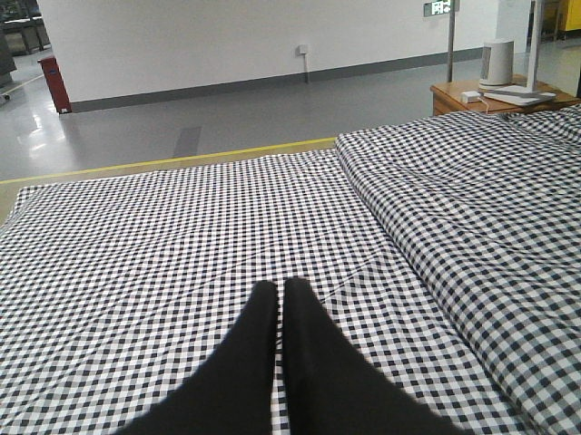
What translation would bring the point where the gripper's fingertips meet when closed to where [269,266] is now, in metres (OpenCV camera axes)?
(-0.022, 0.109, 0.794)

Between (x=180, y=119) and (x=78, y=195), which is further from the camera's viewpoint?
(x=180, y=119)

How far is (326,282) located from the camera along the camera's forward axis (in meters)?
0.847

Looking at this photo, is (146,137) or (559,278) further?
(146,137)

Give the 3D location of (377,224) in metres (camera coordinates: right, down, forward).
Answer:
(0.217, 0.057, 1.006)

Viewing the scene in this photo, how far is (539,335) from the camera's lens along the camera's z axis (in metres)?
0.569

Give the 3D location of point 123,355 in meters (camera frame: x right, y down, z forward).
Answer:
(-0.256, 0.257, 0.741)

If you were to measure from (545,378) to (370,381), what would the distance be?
0.574 meters

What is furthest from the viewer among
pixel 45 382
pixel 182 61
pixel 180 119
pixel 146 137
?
pixel 182 61

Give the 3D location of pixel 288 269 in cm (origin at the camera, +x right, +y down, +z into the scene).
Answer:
(1.6, 14.2, 90.0)

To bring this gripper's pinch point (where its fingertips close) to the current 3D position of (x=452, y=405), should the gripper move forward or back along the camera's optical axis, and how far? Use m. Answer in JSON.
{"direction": "forward", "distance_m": 0.469}

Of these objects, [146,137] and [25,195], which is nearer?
[25,195]

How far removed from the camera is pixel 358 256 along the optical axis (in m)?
0.910

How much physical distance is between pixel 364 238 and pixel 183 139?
8.314 ft

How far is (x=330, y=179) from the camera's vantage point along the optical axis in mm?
1248

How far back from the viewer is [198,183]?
1350mm

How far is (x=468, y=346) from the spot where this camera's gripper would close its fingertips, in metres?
0.642

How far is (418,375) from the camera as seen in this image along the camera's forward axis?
637 mm

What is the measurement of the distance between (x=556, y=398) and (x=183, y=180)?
1098mm

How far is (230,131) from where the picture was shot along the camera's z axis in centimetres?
330.9

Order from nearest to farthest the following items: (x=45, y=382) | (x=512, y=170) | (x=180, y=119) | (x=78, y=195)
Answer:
(x=45, y=382), (x=512, y=170), (x=78, y=195), (x=180, y=119)

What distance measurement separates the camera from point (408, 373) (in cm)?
64.3

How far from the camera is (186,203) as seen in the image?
123.4 cm

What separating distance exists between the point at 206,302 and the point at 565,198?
69.6 cm

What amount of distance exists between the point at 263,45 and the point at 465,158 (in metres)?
3.439

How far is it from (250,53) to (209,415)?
4.407 metres

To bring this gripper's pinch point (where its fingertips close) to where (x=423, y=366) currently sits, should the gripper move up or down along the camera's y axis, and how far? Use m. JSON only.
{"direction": "down", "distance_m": 0.211}
